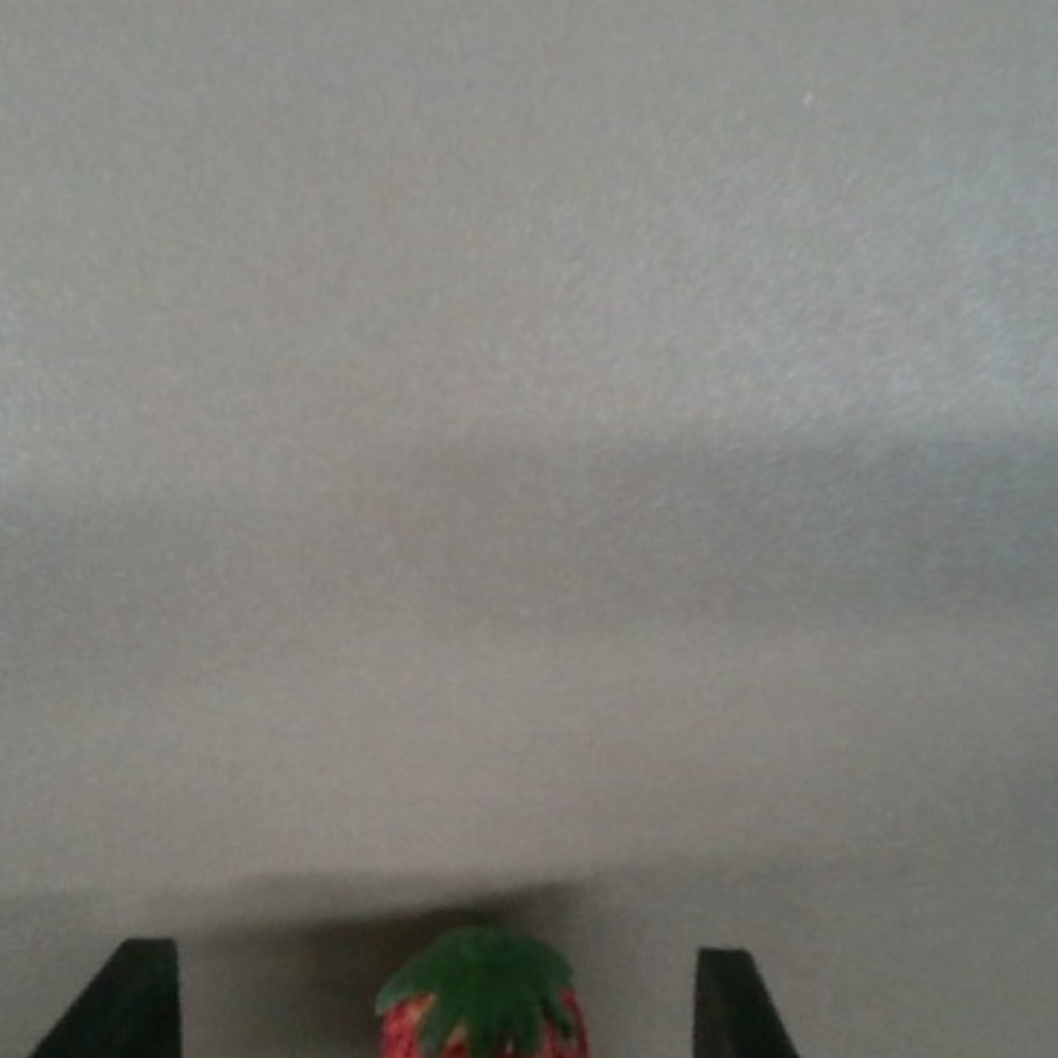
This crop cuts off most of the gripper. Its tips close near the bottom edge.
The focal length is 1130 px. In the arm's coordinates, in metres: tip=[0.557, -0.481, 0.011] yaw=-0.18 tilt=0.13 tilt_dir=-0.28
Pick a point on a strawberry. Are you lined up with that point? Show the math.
Strawberry: at (481, 1015)
Going straight down, the gripper lands at: (435, 1031)
Offset right in the image ≈ 0.006 m
Offset up in the image ≈ 0.005 m
Image right, in the arm's axes = (cos(yaw), sin(yaw)) = (cos(-0.18), sin(-0.18)) = (0.984, -0.179)
Image up, in the arm's axes = (-sin(yaw), cos(yaw)) = (0.179, 0.984)
Move = offset right × image right + offset up × image up = 0.006 × (0.984, -0.179) + 0.005 × (0.179, 0.984) = (0.007, 0.004) m
Target = tip + move = (0.557, -0.481) + (0.007, 0.004) = (0.564, -0.477) m
Distance to move = √(0.007² + 0.004²) = 0.008 m
Lined up (within 0.02 m)? 0.008 < 0.02, so yes
